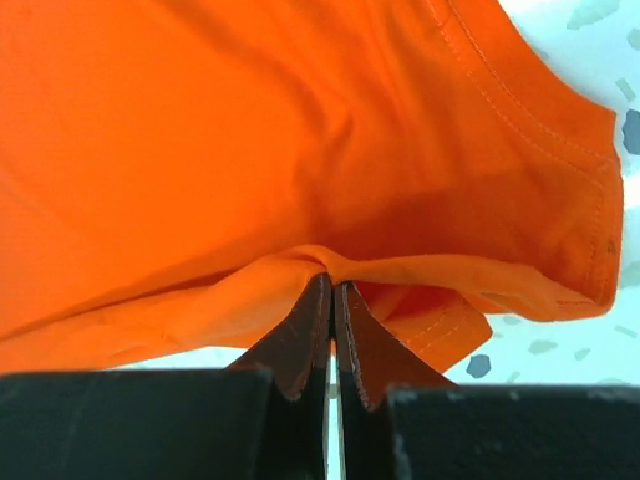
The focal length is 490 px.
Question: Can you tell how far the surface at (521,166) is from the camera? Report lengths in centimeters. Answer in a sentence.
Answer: The surface at (521,166) has a depth from the camera of 21.4 centimeters.

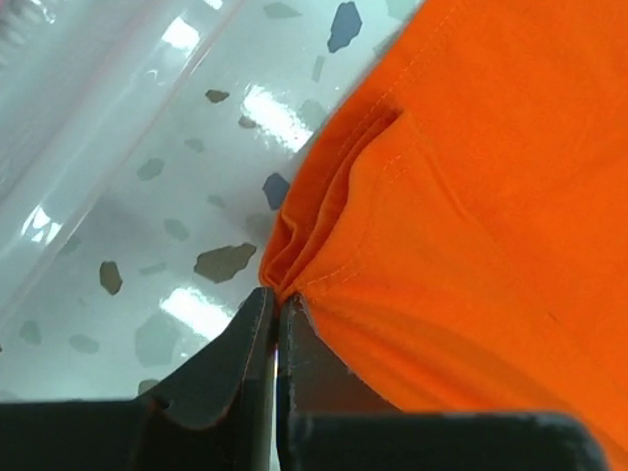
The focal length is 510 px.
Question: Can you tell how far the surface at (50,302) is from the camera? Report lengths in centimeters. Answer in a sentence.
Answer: The surface at (50,302) has a depth from the camera of 19.7 centimeters.

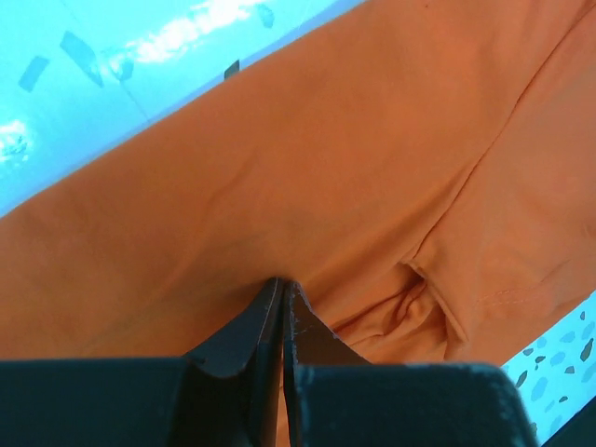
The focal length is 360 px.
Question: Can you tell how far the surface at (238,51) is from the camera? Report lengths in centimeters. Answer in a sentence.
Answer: The surface at (238,51) has a depth from the camera of 11.9 centimeters.

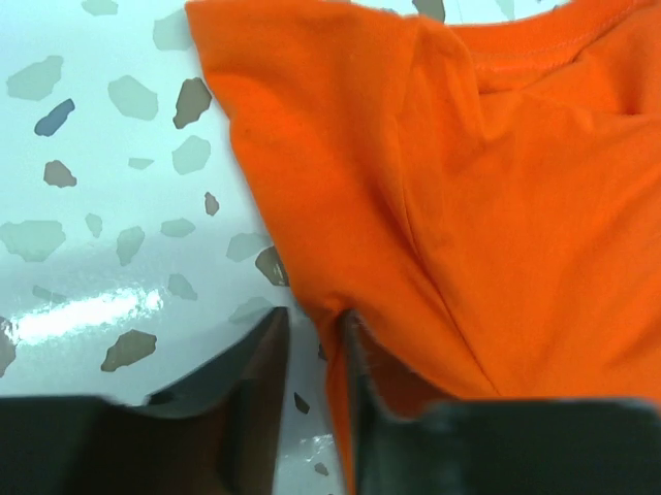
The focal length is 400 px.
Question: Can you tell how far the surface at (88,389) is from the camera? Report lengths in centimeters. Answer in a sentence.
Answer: The surface at (88,389) has a depth from the camera of 13.6 centimeters.

